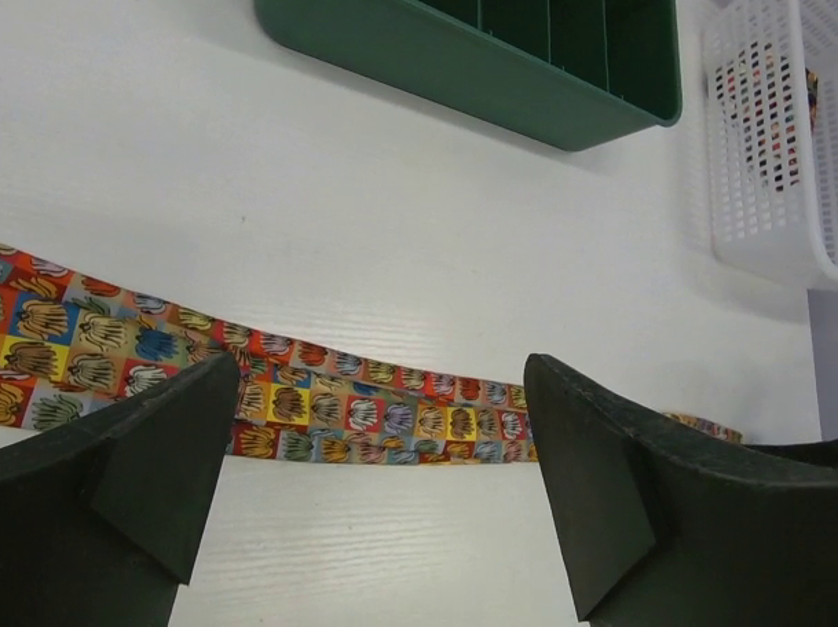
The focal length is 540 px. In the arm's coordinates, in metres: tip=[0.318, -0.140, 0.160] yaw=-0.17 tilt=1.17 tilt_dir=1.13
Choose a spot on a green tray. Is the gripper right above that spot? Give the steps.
Green tray: at (570, 77)
Going straight down, the gripper lands at: (232, 387)
Gap right in the picture: about 0.171 m
Gap up in the picture: about 0.189 m
Picture right, in the arm's axes = (cos(yaw), sin(yaw)) = (cos(-0.17), sin(-0.17)) = (0.986, -0.169)
Picture up, in the arm's axes = (-sin(yaw), cos(yaw)) = (0.169, 0.986)
Move = gap right * picture right + gap up * picture up = 0.171 * (0.986, -0.169) + 0.189 * (0.169, 0.986) = (0.201, 0.157) m
Goal = tip + move = (0.318, -0.140) + (0.201, 0.157) = (0.519, 0.017) m
Distance to move = sqrt(0.201^2 + 0.157^2) = 0.255 m
Lined up (within 0.02 m)? 0.255 >= 0.02, so no
